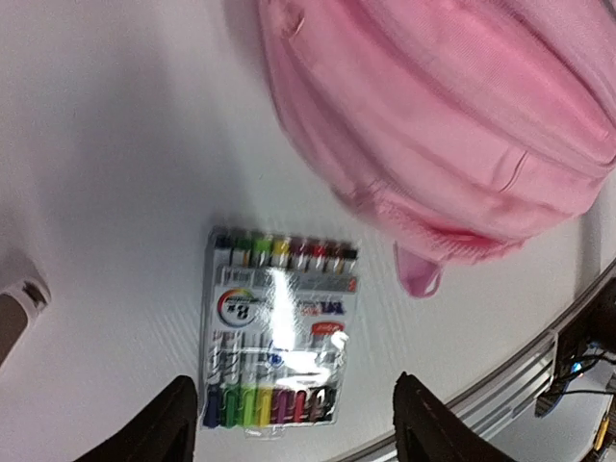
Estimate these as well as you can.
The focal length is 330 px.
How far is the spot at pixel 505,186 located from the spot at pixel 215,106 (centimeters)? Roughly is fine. 17 centimeters.
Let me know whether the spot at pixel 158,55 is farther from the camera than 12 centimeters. Yes.
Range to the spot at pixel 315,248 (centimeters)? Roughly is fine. 21 centimeters.
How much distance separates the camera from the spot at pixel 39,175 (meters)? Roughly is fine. 0.16 meters.
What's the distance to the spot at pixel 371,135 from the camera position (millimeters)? 140 millimeters.
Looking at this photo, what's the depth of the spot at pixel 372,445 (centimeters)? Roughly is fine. 25 centimeters.
